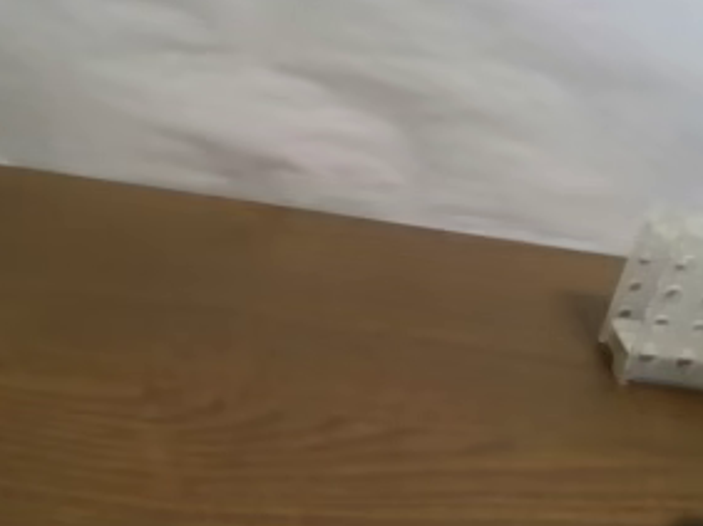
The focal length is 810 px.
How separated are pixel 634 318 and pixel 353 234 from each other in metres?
0.21

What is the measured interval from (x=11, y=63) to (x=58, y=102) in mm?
44

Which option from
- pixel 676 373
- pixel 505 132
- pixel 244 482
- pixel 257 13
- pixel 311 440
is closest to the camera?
pixel 244 482

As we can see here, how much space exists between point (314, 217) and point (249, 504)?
0.32 meters

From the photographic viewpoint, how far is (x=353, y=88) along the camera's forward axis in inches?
23.75

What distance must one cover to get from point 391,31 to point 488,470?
0.33 m

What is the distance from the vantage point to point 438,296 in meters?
0.55

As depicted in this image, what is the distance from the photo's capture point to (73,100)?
60.5 cm

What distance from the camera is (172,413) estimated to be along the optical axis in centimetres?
39.0

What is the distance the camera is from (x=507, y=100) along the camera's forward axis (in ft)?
1.99

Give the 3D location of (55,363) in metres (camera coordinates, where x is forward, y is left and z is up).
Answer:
(0.408, 0.156, -0.053)

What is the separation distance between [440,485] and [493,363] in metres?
0.12

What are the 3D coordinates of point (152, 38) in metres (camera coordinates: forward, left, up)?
(0.586, 0.146, 0.164)

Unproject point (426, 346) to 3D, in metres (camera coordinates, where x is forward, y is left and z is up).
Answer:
(0.489, -0.044, -0.050)

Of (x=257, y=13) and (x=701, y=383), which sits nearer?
(x=701, y=383)

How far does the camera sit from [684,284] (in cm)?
46.9

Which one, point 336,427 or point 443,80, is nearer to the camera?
point 336,427

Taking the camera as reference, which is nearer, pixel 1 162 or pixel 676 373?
pixel 676 373

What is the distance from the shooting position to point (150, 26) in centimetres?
58.2

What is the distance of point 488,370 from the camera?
0.48 meters

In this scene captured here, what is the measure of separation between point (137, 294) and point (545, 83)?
1.076ft

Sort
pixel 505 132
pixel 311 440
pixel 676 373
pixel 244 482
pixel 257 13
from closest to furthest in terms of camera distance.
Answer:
pixel 244 482, pixel 311 440, pixel 676 373, pixel 257 13, pixel 505 132

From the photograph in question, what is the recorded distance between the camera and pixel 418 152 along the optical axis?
62.5cm
